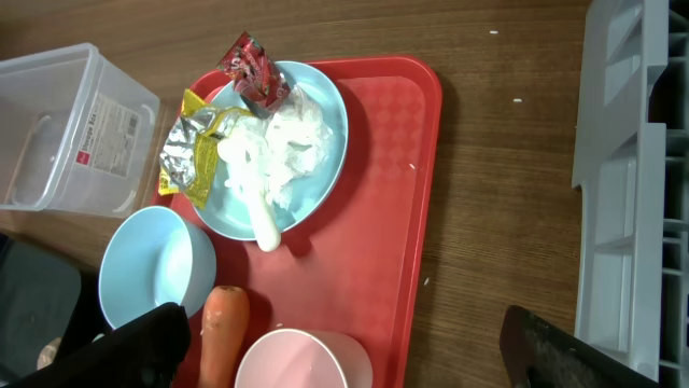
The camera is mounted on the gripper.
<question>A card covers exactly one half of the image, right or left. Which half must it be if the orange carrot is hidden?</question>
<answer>Left</answer>
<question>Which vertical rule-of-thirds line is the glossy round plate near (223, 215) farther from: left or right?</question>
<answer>Right</answer>
